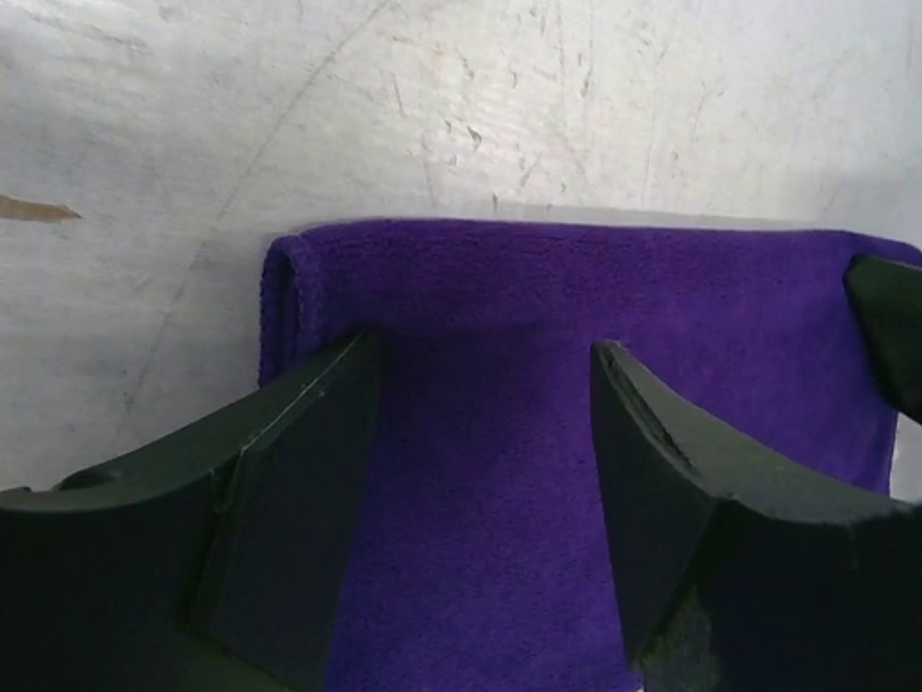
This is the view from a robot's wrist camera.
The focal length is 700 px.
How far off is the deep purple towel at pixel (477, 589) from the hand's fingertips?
It's 7.4 centimeters.
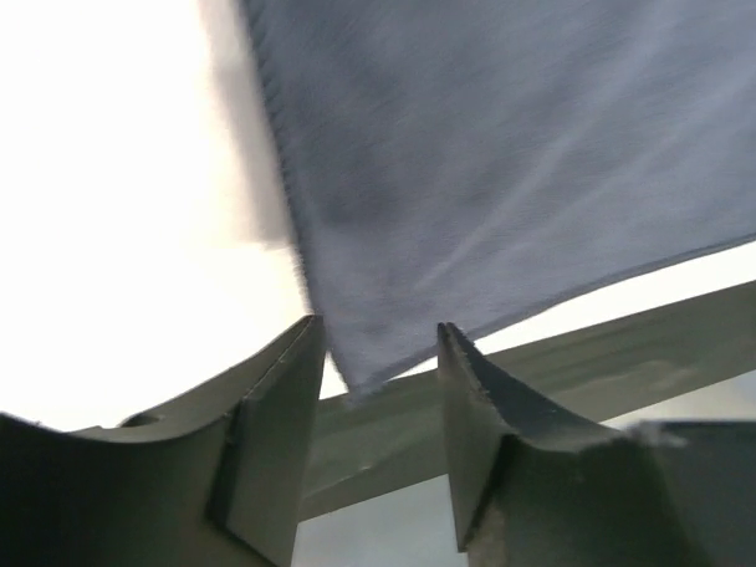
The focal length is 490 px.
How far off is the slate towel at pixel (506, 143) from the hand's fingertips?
It's 8.0 centimeters.
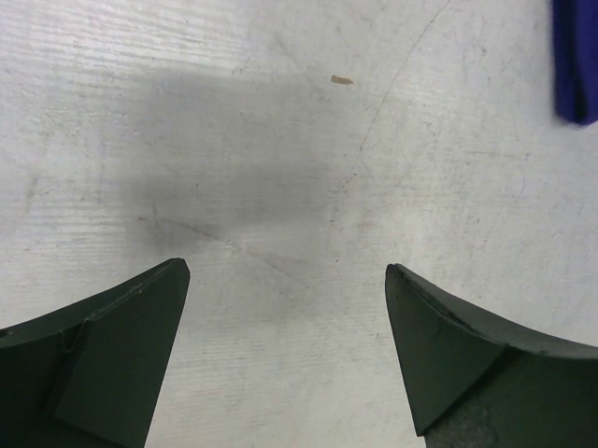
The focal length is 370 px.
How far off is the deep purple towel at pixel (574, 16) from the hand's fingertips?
It's 23.2 centimeters.
